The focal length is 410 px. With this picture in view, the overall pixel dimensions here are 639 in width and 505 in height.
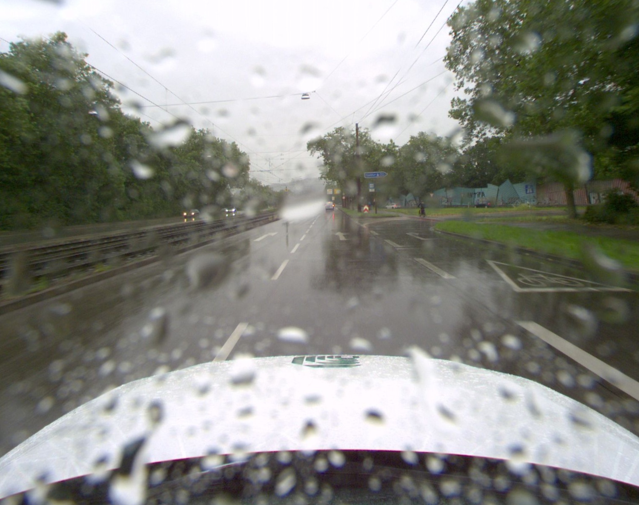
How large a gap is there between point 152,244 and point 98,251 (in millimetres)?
3372

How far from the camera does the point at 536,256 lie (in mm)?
11788

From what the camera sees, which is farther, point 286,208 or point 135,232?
point 286,208

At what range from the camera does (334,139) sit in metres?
56.1

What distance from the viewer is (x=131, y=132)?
56.4m

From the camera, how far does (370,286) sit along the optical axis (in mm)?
7633

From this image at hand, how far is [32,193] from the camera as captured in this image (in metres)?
35.9

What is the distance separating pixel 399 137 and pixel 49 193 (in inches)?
1378

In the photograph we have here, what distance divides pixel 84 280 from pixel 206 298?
120 inches

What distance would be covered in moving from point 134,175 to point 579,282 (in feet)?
205

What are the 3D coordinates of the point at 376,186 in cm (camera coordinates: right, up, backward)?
(613, 717, -4419)

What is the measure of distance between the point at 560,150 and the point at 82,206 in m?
43.5

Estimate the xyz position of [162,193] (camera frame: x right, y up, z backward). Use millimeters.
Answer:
(-25768, 9573, -66826)

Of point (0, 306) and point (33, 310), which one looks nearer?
point (0, 306)

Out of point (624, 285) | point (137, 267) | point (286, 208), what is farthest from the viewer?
point (286, 208)

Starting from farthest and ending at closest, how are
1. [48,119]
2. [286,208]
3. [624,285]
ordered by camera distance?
1. [286,208]
2. [48,119]
3. [624,285]

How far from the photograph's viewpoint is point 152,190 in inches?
2429

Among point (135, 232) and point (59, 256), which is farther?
point (135, 232)

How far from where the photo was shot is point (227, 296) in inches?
272

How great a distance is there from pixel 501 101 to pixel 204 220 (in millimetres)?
28874

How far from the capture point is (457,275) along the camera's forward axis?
8.66m

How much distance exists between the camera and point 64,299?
7.14m

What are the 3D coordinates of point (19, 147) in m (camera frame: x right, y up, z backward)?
(-24.51, 8.45, -32.84)
